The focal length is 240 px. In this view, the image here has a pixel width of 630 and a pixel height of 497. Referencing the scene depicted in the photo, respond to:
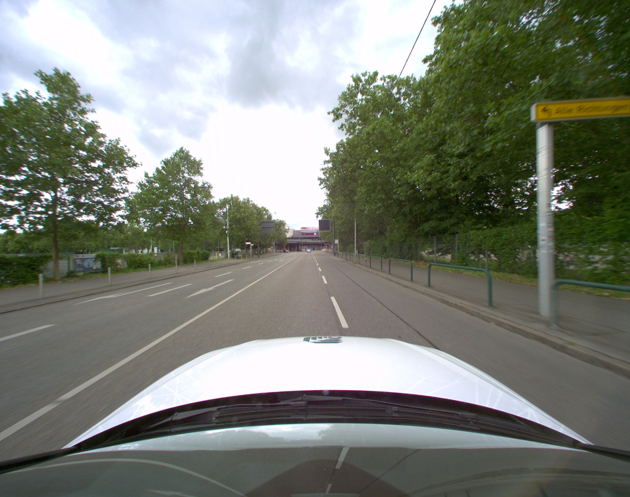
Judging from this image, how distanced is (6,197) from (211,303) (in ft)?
39.2

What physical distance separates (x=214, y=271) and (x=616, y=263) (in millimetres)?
20942

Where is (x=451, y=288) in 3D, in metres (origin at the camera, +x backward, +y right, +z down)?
(-8.05, 4.52, 1.41)

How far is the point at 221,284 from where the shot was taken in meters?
11.0

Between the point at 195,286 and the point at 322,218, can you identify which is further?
the point at 322,218

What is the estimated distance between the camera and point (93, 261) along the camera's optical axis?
1619 cm

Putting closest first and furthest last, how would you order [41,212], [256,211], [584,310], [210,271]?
[584,310]
[41,212]
[210,271]
[256,211]

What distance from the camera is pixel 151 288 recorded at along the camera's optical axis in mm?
10962

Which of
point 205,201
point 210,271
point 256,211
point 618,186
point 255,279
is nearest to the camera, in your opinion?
point 618,186

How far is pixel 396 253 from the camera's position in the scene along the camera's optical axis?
23.8 meters

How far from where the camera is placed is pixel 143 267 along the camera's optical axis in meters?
20.2

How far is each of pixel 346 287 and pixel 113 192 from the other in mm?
13889

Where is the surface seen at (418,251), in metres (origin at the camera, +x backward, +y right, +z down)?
(-19.86, 8.32, 0.36)

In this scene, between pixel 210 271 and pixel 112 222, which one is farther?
pixel 210 271

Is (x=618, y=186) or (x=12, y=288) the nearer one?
(x=618, y=186)

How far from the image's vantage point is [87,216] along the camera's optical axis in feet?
47.9

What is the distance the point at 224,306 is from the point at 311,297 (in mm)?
2546

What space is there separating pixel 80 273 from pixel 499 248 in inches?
956

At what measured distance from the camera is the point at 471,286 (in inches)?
324

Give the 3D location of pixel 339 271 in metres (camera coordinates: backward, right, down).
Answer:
(-15.96, 1.37, 1.64)

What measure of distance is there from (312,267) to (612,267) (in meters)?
15.5

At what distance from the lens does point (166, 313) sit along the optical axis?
5966 millimetres

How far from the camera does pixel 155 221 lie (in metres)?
21.7
